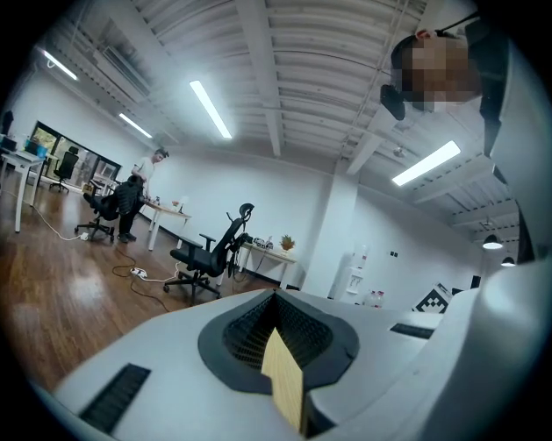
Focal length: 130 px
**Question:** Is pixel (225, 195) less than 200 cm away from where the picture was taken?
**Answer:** no

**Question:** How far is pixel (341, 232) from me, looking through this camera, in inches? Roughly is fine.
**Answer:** I'd say 94 in.

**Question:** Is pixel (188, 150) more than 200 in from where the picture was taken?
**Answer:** no

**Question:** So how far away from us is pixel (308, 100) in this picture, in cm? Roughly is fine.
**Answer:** The camera is 151 cm from pixel (308, 100).

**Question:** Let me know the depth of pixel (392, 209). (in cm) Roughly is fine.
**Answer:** Estimated at 242 cm.

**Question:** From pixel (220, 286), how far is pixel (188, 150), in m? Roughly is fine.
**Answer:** roughly 3.99 m

